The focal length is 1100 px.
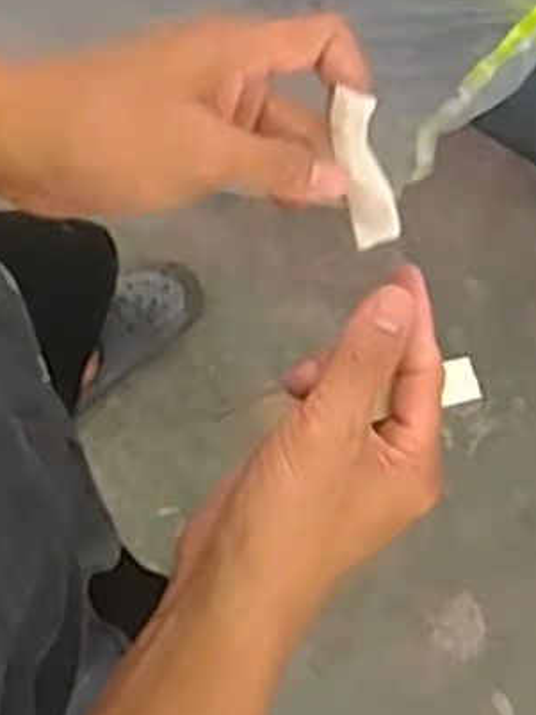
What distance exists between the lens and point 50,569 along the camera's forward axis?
0.44 meters

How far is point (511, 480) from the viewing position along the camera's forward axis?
1338mm

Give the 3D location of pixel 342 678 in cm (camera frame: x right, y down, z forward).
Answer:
(8.8, 35.3, 131.6)

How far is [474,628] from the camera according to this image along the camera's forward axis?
131.1 cm

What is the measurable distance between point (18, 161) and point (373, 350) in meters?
0.15

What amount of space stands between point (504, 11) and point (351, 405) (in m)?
0.51

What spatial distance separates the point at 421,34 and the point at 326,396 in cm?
56.7

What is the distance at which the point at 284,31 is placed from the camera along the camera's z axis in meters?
0.40

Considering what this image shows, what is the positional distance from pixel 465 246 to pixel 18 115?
42.13 inches

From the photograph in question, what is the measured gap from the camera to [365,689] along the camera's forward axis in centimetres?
131.5

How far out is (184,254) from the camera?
1404mm

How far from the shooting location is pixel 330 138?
0.42 meters

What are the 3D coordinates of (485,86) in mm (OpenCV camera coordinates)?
(188, -233, 921)

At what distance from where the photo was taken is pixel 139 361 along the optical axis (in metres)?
1.30

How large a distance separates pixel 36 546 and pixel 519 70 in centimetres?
60.9

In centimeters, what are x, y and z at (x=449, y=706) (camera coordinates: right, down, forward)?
(20.7, 38.3, 130.4)

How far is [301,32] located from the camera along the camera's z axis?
40.1 cm
